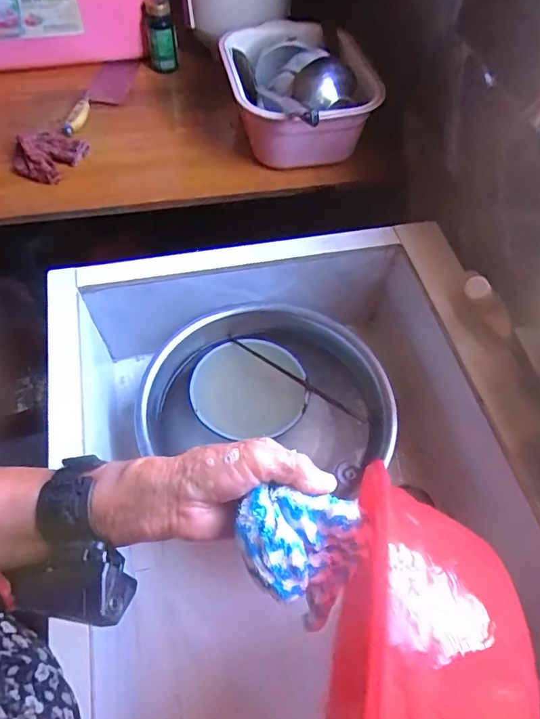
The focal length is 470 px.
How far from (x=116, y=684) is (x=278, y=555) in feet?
1.434

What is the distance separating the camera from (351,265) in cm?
71.7

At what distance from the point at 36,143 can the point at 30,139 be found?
1.3 centimetres

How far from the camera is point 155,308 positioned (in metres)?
0.692

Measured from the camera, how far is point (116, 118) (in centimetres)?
84.5

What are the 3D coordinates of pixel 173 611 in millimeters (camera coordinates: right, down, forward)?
(-125, 328, 597)

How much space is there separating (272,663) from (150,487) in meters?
0.377

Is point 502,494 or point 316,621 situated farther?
point 502,494

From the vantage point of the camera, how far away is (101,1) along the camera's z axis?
90.5cm

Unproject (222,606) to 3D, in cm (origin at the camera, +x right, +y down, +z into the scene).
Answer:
(-6.1, 31.8, 59.1)

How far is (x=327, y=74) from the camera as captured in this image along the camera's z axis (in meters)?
0.717

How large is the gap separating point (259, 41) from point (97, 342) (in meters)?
0.573

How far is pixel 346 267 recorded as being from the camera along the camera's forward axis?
0.716m

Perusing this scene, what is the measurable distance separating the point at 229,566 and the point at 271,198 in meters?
0.580

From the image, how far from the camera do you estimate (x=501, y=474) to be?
84.8cm

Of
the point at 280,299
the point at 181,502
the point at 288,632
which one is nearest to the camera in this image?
the point at 181,502

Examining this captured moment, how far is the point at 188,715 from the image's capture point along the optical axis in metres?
0.527

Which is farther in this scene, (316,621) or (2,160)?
(2,160)

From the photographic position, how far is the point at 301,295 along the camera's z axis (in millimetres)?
751

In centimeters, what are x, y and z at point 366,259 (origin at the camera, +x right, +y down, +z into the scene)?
(14.6, -15.0, 71.1)

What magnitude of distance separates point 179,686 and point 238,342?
1.527ft

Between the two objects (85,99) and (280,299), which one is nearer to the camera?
(280,299)

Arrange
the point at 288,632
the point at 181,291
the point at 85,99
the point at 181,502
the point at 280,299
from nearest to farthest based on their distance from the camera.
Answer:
the point at 181,502 < the point at 288,632 < the point at 181,291 < the point at 280,299 < the point at 85,99
